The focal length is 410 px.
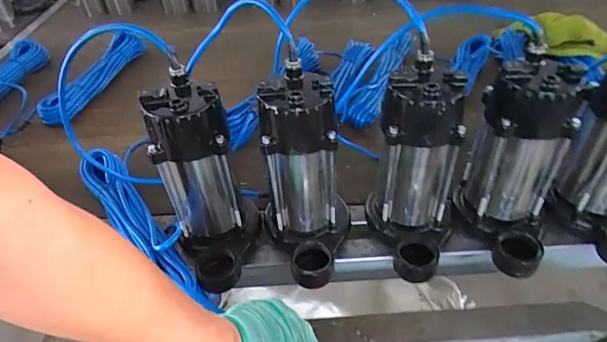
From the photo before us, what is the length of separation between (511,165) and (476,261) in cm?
14.9

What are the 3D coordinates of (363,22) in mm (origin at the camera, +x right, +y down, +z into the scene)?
(173, -424, 1170)

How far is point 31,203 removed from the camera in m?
0.237

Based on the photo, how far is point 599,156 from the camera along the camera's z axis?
0.527 meters

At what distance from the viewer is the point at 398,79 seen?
454 mm

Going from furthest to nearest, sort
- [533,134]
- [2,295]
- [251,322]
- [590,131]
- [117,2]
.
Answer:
[117,2] > [590,131] > [533,134] > [251,322] > [2,295]

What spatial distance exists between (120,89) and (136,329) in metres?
0.811

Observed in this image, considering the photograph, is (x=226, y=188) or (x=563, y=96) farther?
(x=226, y=188)

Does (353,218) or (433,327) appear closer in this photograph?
(433,327)

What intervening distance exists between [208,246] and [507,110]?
410 mm

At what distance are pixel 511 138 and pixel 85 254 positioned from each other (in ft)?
1.528

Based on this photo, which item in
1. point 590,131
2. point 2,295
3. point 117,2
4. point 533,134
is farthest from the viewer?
point 117,2

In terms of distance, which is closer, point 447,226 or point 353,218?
point 447,226

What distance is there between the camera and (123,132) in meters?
0.835

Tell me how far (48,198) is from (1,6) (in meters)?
1.421

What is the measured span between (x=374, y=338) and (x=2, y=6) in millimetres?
1503

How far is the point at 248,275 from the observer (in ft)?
1.903

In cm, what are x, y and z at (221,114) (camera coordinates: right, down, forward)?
(-9.3, -6.4, 46.1)

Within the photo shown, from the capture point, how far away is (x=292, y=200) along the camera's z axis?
0.545 m

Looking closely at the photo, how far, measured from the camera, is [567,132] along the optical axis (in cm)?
46.5

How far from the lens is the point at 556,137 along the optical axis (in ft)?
1.533

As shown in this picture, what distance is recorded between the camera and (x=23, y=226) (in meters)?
0.236

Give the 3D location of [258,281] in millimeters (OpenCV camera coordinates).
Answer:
(-65, 160, 590)
